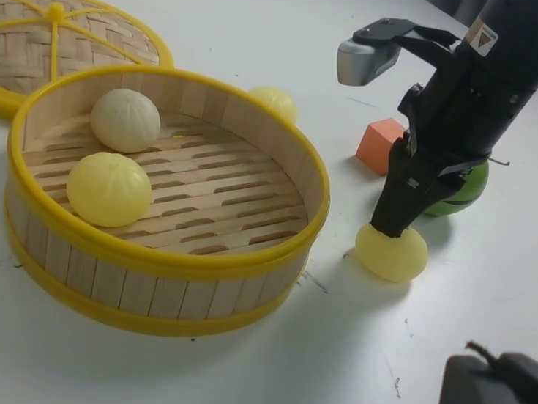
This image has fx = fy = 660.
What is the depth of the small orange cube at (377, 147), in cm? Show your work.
Real span ≈ 5.1 cm
Opposite edges: (369, 167), (390, 118)
Apparent span = √((390 − 369)² + (167 − 118)²) = 53 px
Depth = focal length × real span / apparent span = 660 × 5.1 / 53 = 63.5 cm
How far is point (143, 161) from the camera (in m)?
0.519
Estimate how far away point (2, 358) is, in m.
0.384
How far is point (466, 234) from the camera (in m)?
0.610
